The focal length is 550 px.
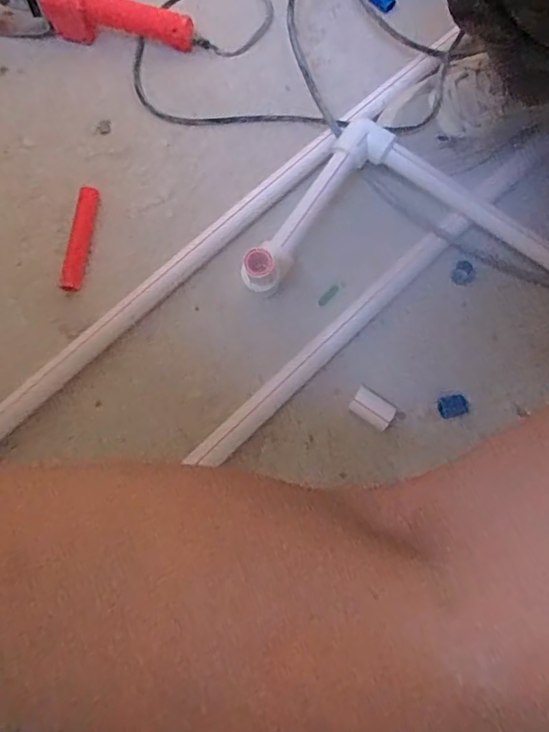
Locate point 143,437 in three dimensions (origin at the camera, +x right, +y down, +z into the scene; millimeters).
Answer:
(-122, 63, 552)

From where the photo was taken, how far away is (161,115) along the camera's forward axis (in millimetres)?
610

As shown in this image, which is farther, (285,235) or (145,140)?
(145,140)

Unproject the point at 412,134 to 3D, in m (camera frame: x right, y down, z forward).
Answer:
(0.150, -0.249, 0.548)

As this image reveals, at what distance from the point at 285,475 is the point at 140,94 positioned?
460mm

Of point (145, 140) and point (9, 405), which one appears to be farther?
point (145, 140)

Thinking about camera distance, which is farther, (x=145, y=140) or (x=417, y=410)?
(x=145, y=140)

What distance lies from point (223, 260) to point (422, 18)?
0.402 m

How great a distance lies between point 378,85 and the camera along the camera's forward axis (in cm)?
59.6

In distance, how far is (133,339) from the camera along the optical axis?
22.21 inches

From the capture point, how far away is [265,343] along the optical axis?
56.4 centimetres

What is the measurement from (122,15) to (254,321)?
0.392 metres

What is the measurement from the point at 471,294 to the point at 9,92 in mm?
583

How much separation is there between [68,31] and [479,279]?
561 millimetres

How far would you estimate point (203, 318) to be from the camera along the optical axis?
0.568 m

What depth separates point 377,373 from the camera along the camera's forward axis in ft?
1.784

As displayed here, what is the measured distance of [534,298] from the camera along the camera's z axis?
0.545 metres

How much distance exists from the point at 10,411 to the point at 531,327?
0.506m

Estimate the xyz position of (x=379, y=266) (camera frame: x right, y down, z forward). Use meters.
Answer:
(0.111, -0.105, 0.558)

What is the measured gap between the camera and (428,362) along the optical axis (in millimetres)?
550

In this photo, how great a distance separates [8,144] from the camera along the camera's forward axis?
2.003 ft
